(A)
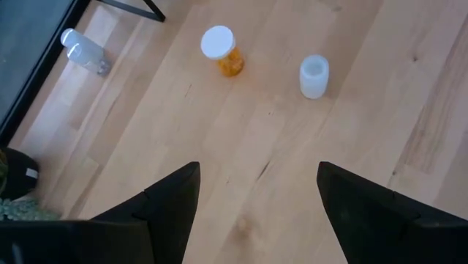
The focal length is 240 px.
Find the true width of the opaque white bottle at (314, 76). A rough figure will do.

32 mm

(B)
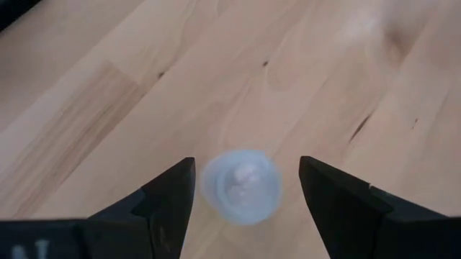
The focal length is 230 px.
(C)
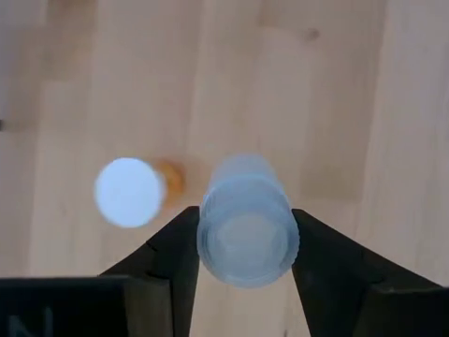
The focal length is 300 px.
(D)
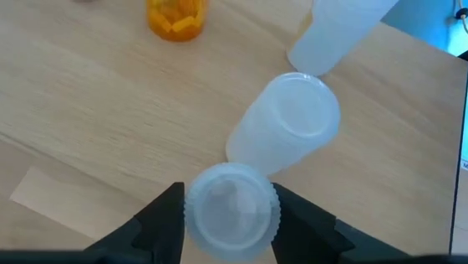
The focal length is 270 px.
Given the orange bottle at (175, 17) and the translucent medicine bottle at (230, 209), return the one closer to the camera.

The translucent medicine bottle

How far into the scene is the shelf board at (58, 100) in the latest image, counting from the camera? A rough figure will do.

153 mm

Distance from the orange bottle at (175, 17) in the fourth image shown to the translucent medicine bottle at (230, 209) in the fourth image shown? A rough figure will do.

131 mm

